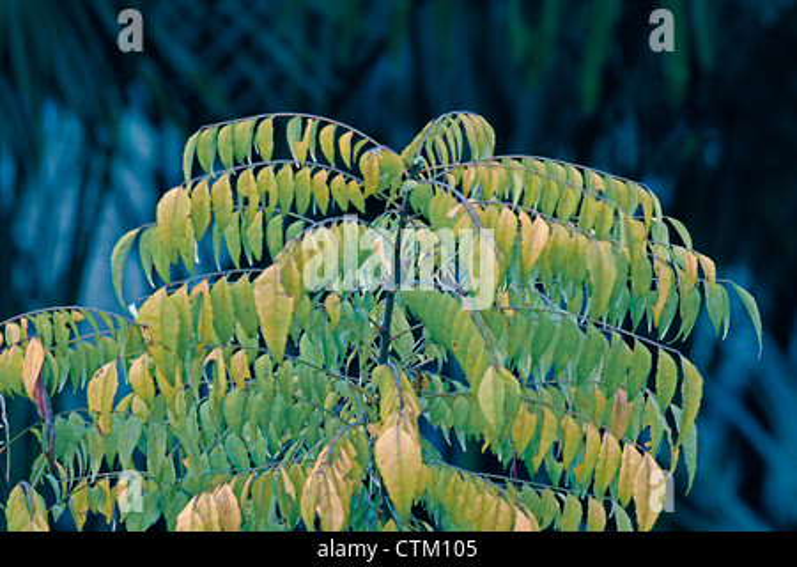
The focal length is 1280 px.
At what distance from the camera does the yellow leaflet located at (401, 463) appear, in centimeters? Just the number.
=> 71.8
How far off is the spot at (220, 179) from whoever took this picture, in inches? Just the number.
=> 32.3
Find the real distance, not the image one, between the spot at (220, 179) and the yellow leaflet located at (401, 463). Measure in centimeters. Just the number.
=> 22.8
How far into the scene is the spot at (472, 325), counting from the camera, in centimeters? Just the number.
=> 77.0
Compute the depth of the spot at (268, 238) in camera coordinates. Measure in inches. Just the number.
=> 35.7
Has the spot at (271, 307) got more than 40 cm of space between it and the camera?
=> Yes
